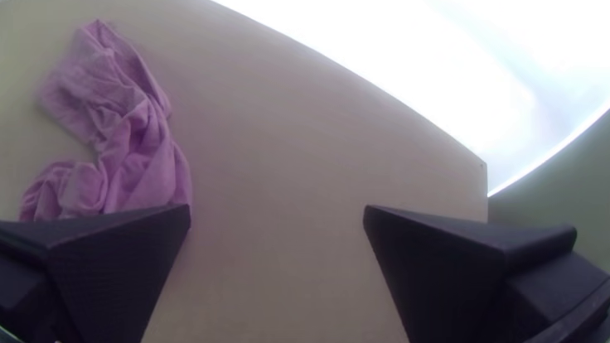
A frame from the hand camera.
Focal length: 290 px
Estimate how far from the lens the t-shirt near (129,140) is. about 25.8 cm
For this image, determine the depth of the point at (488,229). about 6.0 cm
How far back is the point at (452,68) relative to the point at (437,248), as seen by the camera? about 54.9 cm
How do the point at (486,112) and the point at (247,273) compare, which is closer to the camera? the point at (247,273)
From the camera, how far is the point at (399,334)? about 31.7 cm
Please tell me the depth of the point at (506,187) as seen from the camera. about 81.4 cm
